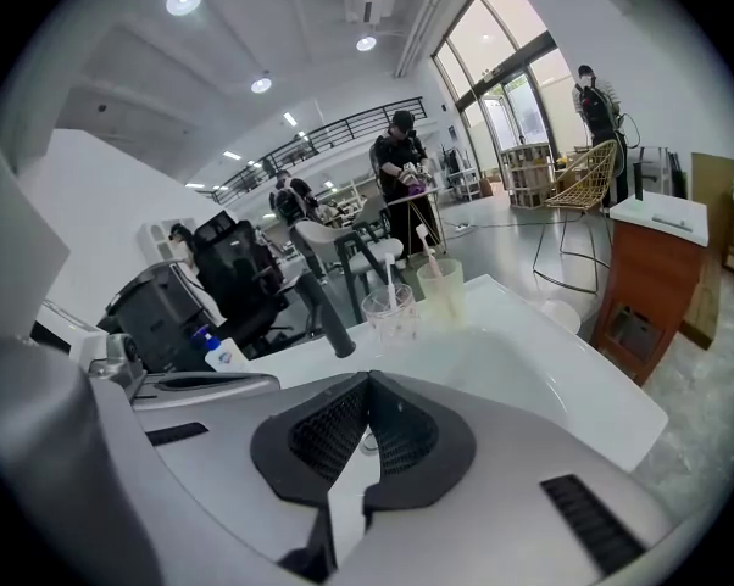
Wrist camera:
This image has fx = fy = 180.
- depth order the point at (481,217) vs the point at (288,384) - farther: point at (481,217)
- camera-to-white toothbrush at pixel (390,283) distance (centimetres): 33.4
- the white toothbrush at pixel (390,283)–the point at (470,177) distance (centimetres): 505.2
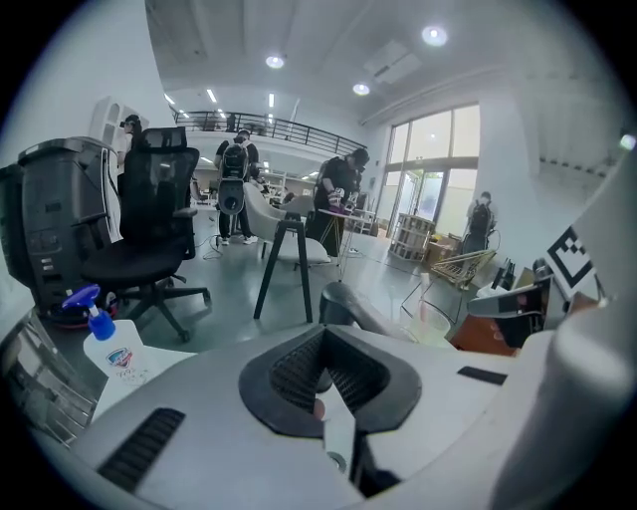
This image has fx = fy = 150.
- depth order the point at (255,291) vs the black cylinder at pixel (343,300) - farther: point at (255,291)
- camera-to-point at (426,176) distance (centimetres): 352.9
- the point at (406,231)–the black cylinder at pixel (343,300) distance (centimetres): 311.2
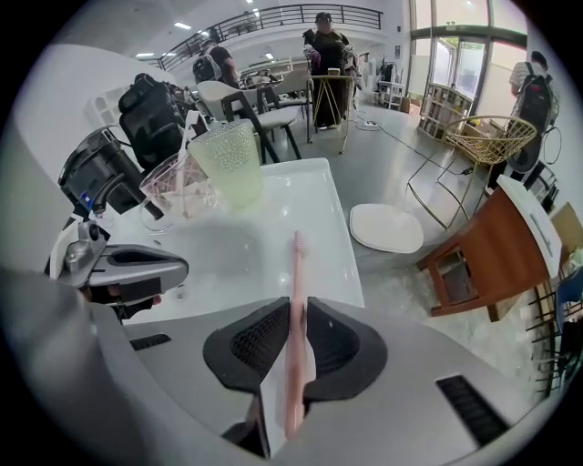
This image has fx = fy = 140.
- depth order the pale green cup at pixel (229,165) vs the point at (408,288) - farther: point at (408,288)
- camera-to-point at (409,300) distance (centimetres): 67.1
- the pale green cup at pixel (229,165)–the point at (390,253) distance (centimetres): 70.4
